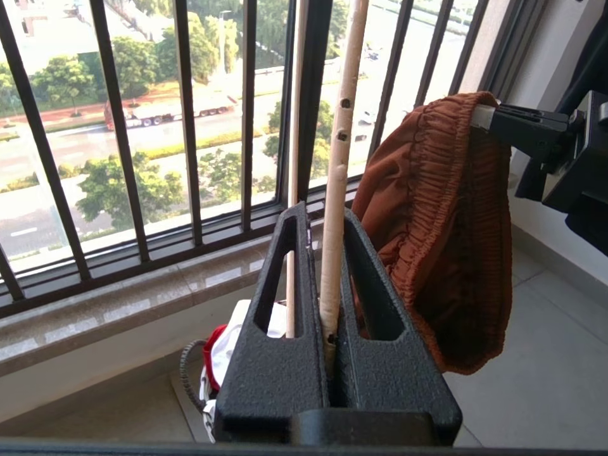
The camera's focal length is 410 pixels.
For this photo, is point (x=11, y=336) or point (x=21, y=61) closer to the camera?
Answer: Going with point (x=21, y=61).
I want the one farther from the camera, point (x=122, y=150) or point (x=70, y=40).
Answer: The farther one is point (x=122, y=150).
Which is further into the scene, point (x=45, y=208) or point (x=223, y=309)?
Answer: Point (x=223, y=309).
In three-dimensional space, how far apart are point (x=21, y=61) and point (x=45, y=208), in millimetres?
Answer: I get 282 mm.
How far is point (x=47, y=337) from me, looking through this camera, in millimetres?
Answer: The camera is 817 mm from point (x=47, y=337).
